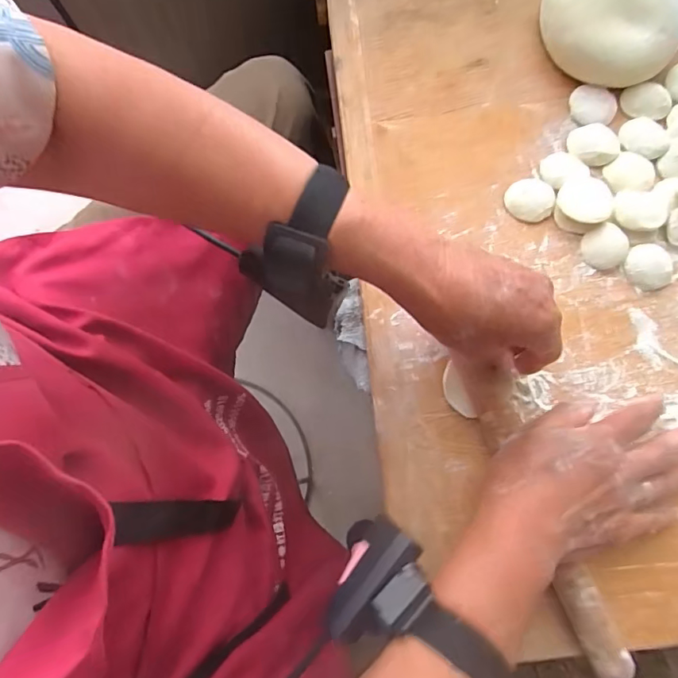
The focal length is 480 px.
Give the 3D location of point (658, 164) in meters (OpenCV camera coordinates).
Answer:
(0.274, -0.149, 0.413)

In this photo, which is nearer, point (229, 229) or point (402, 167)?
point (229, 229)

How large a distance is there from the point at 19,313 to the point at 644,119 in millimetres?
531

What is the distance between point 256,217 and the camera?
0.255m

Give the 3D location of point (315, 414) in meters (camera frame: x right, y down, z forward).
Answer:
(-0.044, 0.142, 0.911)

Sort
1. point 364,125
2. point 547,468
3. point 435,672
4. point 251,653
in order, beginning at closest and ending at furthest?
point 435,672, point 547,468, point 251,653, point 364,125

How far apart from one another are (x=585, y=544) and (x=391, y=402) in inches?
6.29

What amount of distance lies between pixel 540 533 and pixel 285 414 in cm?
67.0

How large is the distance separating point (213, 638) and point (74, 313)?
0.267 meters

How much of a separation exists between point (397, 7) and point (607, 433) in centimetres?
41.5

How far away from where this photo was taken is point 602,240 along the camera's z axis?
397mm

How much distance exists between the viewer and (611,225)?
396 millimetres

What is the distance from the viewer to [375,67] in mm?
441

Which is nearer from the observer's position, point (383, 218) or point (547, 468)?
point (383, 218)

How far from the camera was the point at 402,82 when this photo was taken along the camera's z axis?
0.438 metres

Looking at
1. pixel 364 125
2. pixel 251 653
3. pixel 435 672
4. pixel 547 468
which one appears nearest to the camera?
pixel 435 672

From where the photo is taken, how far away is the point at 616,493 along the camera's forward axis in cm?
31.1

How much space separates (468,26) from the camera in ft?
1.465

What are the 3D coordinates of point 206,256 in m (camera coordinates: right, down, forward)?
(-0.117, -0.072, 0.424)

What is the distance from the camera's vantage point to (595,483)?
0.308 meters

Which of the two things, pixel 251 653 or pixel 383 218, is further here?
pixel 251 653

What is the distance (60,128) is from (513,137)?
13.90 inches

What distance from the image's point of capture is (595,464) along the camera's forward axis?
31.2cm
